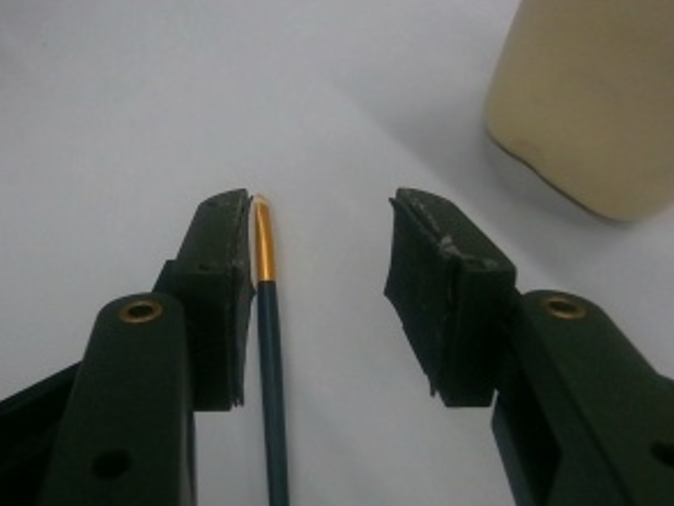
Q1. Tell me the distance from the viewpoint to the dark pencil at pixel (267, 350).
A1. 17.4 cm

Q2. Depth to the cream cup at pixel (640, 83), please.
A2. 15.9 cm

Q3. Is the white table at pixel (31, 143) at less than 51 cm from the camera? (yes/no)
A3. yes

